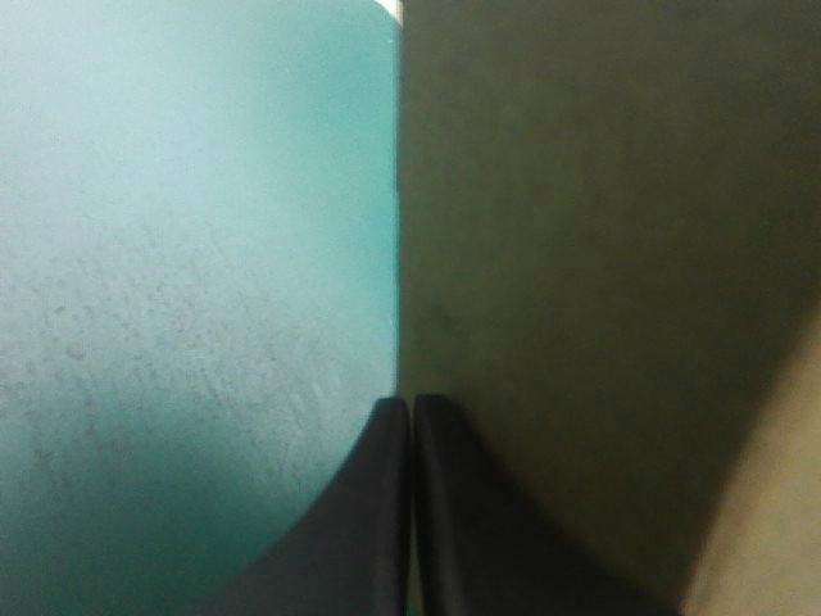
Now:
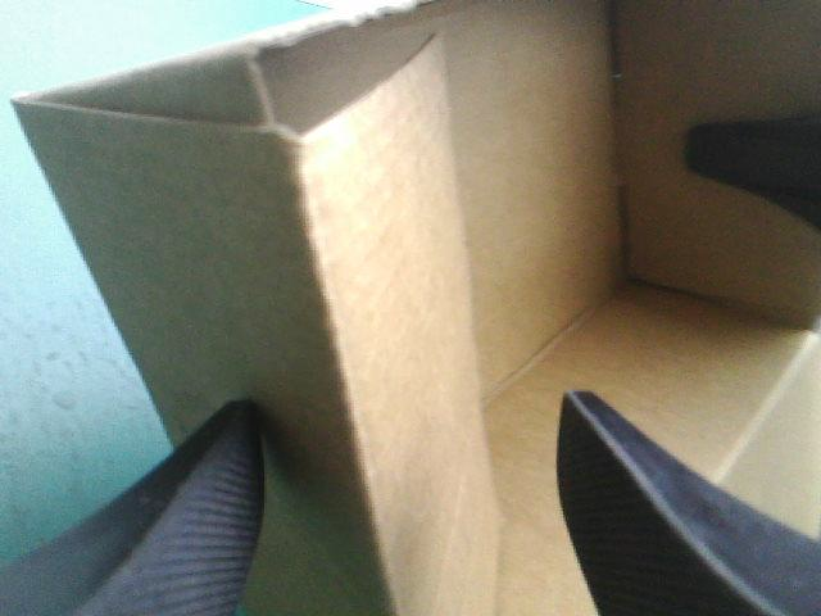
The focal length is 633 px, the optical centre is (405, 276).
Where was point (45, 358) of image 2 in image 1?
[67, 313]
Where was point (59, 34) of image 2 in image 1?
[41, 0]
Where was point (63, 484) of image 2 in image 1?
[98, 427]
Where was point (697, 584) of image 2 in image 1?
on the gripper
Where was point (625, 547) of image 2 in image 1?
on the gripper
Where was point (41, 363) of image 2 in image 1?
[64, 317]
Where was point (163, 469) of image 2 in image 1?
on the gripper
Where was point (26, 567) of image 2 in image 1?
on the gripper
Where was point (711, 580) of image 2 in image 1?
on the gripper
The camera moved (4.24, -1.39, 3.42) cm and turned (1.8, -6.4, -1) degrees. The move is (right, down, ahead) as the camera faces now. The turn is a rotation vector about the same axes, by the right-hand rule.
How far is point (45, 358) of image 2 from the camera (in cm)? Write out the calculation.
Same point in image 1: (67, 313)
Lens distortion: small
Corrected for the turn = (67, 313) rotated by (-1.8, 6.4, 1) degrees = (152, 326)
Parallax in x = 152 - 45 = 107 px
Pixels from centre = 152 - 405 = -253 px
Depth = (focal length · move right - pixels from centre · move ahead) / parallax = (633 · 4.24 - (-253) · 3.42) / 107 = (2683.92 - (-865.26)) / 107 = 3549.18 / 107 = 33.2 cm
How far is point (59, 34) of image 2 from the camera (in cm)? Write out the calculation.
Same point in image 1: (41, 0)
Lens distortion: small
Corrected for the turn = (41, 0) rotated by (-1.8, 6.4, 1) degrees = (138, 32)
Parallax in x = 138 - 59 = 79 px
Pixels from centre = 138 - 405 = -267 px
Depth = (focal length · move right - pixels from centre · move ahead) / parallax = (633 · 4.24 - (-267) · 3.42) / 79 = (2683.92 - (-913.14)) / 79 = 3597.06 / 79 = 45.5 cm
